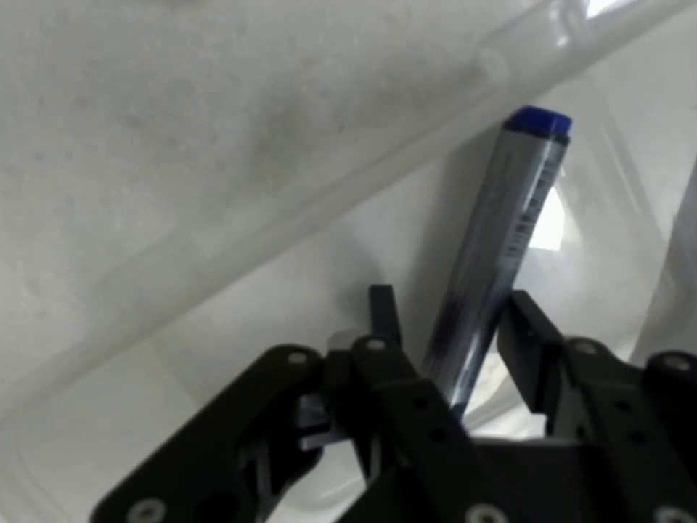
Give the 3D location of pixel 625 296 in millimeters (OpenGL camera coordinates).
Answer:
(95, -12, -182)

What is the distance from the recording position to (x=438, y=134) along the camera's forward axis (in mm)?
160

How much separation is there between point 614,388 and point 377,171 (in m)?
0.090

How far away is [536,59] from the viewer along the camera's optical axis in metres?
0.156

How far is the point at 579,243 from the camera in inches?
6.88

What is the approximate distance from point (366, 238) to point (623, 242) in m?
0.086

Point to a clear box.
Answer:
[324, 203]

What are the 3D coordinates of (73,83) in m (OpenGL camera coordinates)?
(-0.075, 0.049, -0.148)

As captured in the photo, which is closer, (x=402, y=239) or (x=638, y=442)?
(x=638, y=442)

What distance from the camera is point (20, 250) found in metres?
0.160

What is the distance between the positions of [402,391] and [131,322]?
0.345 feet

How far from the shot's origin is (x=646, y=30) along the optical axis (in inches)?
6.17

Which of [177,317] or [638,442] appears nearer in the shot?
[638,442]

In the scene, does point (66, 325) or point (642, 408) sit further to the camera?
point (66, 325)

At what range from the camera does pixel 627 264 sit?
7.03 inches

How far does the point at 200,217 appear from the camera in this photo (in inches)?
6.35

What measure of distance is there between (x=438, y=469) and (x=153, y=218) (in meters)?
0.117

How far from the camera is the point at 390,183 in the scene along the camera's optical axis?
0.163 meters
